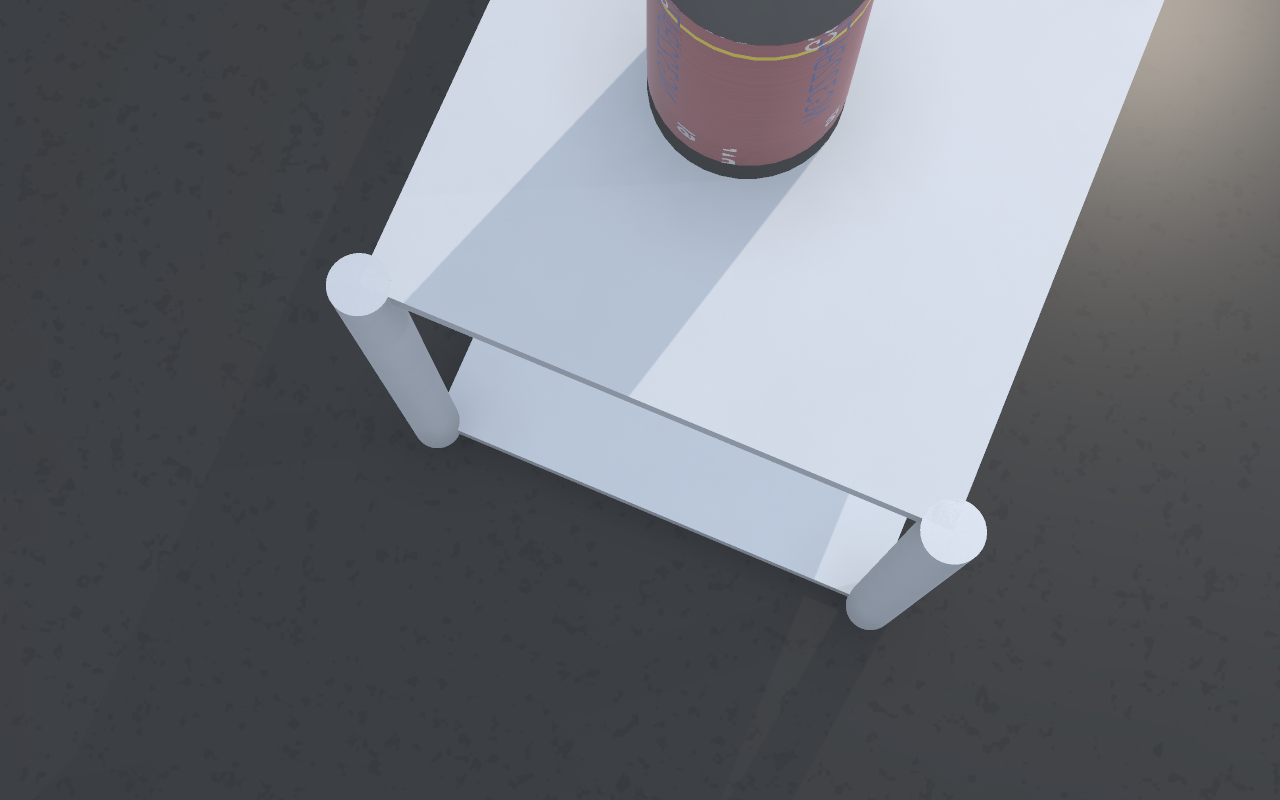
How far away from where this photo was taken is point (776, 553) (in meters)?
0.916

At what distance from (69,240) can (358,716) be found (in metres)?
0.261

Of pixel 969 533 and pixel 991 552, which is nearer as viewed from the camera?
pixel 969 533

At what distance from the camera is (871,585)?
2.675ft

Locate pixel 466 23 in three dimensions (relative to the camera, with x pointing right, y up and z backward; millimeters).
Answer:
(-83, 179, -976)

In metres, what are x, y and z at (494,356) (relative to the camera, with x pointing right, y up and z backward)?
(-0.066, 0.020, -0.934)

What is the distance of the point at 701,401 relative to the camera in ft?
2.215

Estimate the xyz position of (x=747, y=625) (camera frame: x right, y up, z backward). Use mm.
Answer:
(48, -101, -920)

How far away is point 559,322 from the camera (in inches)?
26.79

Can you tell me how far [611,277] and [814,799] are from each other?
322 mm

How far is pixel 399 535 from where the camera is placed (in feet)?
3.046

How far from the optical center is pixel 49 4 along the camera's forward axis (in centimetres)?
97.9

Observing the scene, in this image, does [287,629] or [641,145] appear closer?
[641,145]

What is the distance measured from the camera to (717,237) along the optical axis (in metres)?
0.686

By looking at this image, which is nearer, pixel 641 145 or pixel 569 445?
pixel 641 145

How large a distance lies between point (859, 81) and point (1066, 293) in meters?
0.287

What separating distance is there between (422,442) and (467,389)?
0.032 metres

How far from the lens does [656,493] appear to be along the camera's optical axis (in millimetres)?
922

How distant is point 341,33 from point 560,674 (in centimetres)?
32.1

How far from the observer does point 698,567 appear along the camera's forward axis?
3.035 ft

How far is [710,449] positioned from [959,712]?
16.1cm
